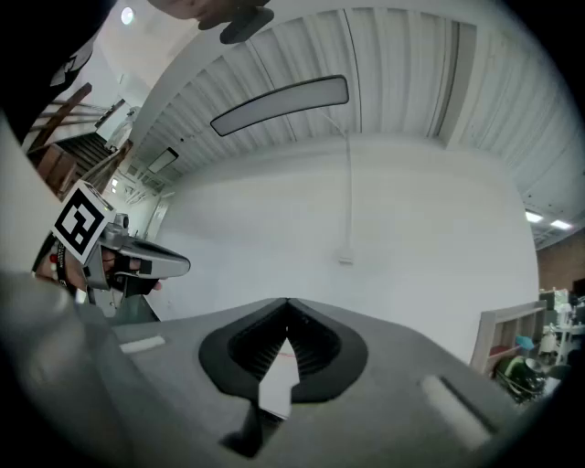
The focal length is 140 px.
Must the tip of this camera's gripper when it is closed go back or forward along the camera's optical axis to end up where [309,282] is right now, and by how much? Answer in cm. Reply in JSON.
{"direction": "forward", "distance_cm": 73.3}

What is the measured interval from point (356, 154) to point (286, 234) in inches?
36.12

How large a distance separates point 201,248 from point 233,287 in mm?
628

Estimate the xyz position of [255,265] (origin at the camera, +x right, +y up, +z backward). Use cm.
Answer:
(-26.1, -26.0, -101.6)

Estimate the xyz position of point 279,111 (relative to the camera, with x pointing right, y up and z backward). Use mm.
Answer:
(-78, 888, -828)

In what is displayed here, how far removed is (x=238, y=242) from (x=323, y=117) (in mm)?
1427

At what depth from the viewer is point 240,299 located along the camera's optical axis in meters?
0.959

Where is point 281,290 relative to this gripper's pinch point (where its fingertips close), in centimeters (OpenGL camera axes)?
(-5.2, -34.3, -77.8)

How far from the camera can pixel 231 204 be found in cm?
136.1

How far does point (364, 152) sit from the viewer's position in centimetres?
102.8

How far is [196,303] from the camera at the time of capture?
3.597 ft

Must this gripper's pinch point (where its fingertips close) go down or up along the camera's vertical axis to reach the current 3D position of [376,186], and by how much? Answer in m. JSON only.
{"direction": "up", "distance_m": 0.386}

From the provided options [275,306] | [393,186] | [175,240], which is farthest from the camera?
[175,240]

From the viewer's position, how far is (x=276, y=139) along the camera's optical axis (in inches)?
56.98

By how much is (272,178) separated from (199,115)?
4.008 feet

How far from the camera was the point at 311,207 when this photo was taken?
1019 mm

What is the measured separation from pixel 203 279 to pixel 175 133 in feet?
6.601

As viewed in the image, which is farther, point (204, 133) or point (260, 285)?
point (204, 133)

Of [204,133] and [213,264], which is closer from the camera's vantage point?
[213,264]

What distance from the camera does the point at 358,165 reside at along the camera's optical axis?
3.275 ft

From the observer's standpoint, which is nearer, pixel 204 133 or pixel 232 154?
pixel 204 133

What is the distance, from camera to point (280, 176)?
125.1 cm

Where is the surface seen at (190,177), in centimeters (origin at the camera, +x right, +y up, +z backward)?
(-178.8, 96.6, -208.5)

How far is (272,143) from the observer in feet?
4.974

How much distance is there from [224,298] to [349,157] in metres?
1.593

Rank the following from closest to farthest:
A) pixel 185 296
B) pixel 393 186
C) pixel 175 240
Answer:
1. pixel 393 186
2. pixel 185 296
3. pixel 175 240

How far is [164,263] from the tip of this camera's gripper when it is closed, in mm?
162
